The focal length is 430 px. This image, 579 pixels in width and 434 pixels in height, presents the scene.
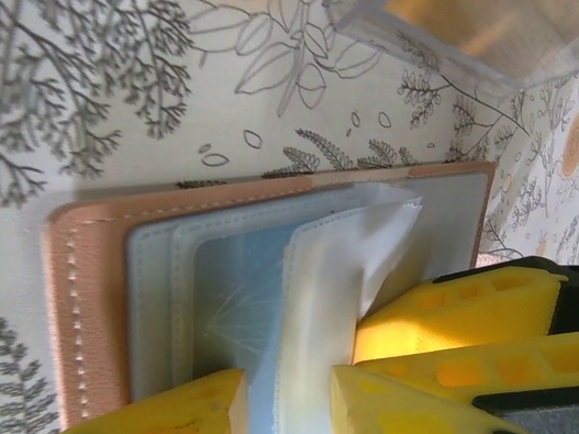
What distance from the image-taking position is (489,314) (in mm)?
126

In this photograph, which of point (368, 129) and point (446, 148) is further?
point (446, 148)

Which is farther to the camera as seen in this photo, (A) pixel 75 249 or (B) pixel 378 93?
(B) pixel 378 93

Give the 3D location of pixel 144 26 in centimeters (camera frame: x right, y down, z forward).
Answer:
(-2.4, -3.2, 7.2)

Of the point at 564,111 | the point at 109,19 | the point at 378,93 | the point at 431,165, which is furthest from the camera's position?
the point at 564,111

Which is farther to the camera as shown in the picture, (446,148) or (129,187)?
(446,148)

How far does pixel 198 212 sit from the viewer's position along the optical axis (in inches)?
3.23

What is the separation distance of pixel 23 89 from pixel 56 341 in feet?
0.14

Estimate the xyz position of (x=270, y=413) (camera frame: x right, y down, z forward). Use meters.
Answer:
(-0.005, 0.050, 0.107)

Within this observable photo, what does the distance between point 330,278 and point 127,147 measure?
0.06 metres

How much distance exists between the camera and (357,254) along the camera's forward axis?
118 mm

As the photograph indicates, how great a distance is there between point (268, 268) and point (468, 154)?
10.7cm

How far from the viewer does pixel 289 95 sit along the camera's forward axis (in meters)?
0.10

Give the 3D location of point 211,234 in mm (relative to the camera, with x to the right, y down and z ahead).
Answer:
(-15, 3, 83)

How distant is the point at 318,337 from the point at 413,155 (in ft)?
0.22

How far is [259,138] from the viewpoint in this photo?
0.09 meters

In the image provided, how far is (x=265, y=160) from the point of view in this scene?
0.10 metres

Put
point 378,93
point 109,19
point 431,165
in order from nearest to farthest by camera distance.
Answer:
1. point 109,19
2. point 378,93
3. point 431,165

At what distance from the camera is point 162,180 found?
0.08 metres

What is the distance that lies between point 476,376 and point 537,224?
0.19 m

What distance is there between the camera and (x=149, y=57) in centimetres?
7.3

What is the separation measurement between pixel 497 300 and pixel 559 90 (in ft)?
0.49

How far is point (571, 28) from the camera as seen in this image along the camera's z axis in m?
0.12
